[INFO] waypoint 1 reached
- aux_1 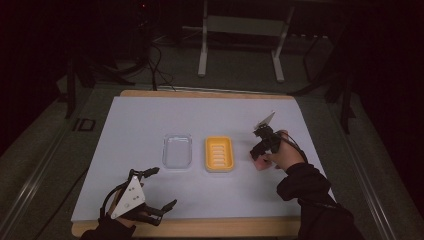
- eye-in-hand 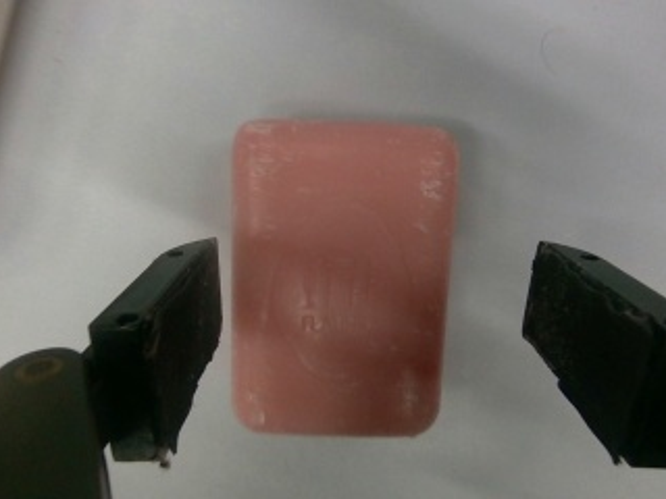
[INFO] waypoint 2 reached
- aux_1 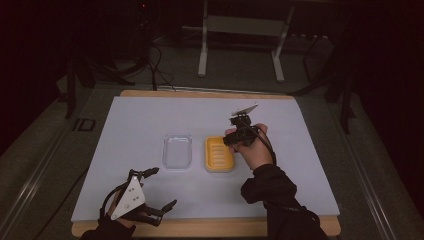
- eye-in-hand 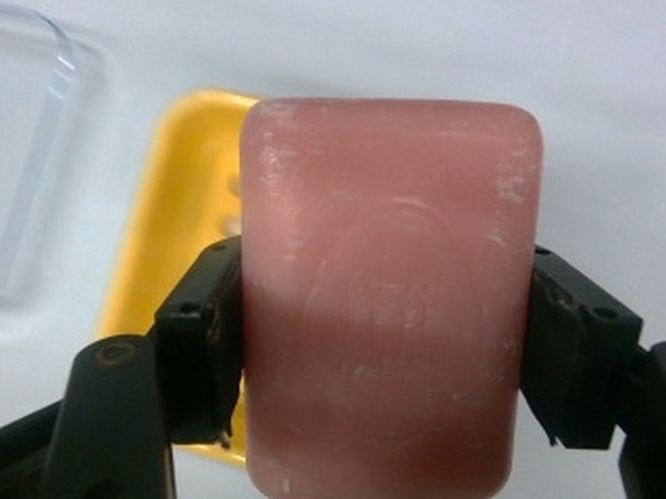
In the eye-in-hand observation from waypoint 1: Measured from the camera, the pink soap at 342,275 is 105 millimeters away.
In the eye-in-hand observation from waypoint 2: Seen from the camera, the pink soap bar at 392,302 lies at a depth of 69 millimeters.
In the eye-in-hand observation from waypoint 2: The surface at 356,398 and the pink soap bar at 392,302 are 17 millimeters apart.
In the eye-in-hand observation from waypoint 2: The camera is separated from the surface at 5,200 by 208 millimeters.
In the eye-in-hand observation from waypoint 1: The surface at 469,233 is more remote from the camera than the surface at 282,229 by 33 millimeters.
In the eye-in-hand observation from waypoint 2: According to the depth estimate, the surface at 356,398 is 72 millimeters from the camera.
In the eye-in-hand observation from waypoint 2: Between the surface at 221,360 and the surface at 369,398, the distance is 24 millimeters.
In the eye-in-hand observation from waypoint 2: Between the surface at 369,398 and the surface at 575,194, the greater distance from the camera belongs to the surface at 575,194.
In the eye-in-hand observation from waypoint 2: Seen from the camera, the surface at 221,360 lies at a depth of 70 millimeters.
